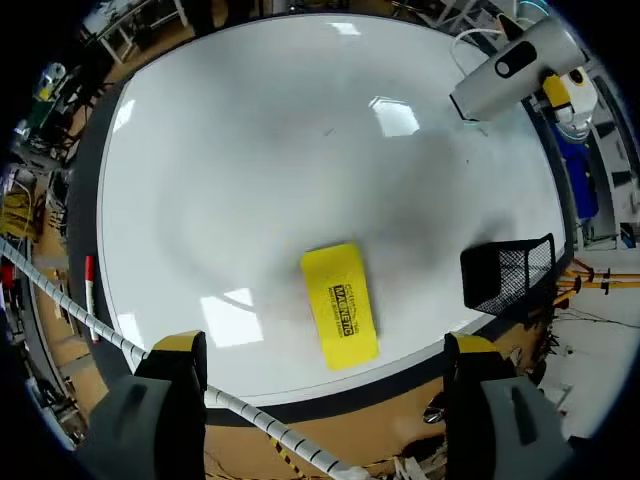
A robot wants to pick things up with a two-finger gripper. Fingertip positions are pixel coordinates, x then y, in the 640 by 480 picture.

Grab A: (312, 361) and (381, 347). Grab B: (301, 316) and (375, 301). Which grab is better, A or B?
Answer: B

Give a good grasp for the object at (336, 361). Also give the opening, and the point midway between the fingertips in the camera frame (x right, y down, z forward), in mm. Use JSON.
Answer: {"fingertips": [[301, 316], [375, 297]], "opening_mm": 70, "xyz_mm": [13, 57, 187]}

